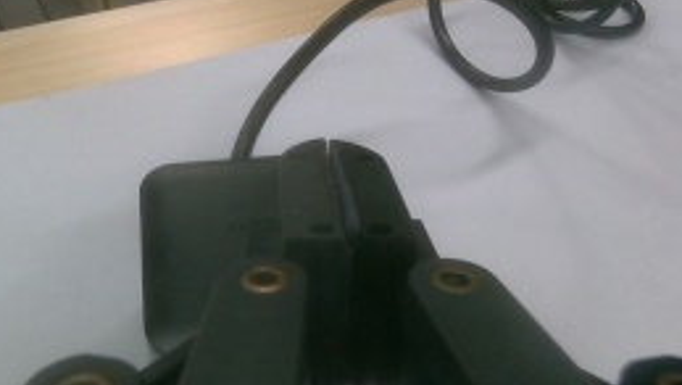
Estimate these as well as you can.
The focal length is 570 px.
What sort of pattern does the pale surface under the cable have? Plain, with no obvious pattern
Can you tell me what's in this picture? A black gripper with its jaws nearly closed is in front of a dark, rounded-corner object with a black cable, on a pale surface with a strip of light wood behind it.
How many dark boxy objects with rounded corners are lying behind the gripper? There is one.
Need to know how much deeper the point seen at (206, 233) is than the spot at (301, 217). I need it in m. Around 0.059 metres
